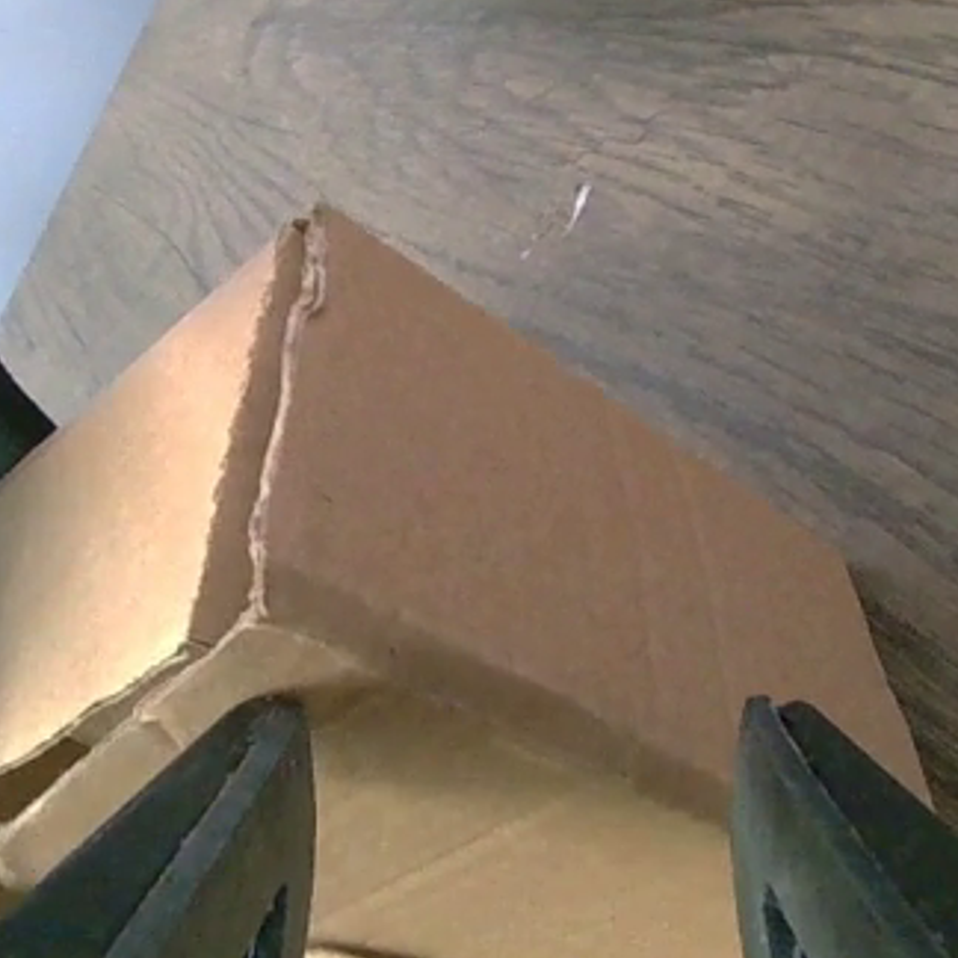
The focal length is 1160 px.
Question: Quick one: lateral offset from the jaws to the box near (347, 498)?
Answer: Left: 0.6 inches

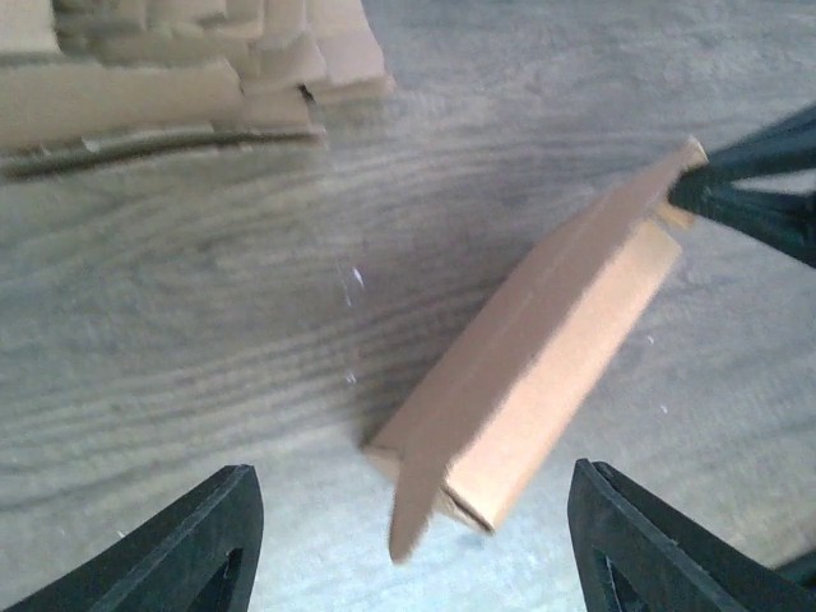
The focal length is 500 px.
Question: Quick one: lateral offset from the jaws to the paper box near (480, 423)?
Answer: Right: 0.9 inches

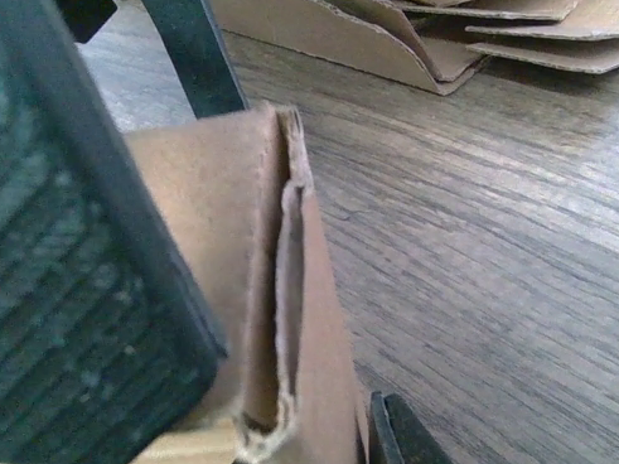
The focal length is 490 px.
Question: Quick one: lateral offset from the jaws to the paper box near (228, 177)?
Answer: Left: 0.6 inches

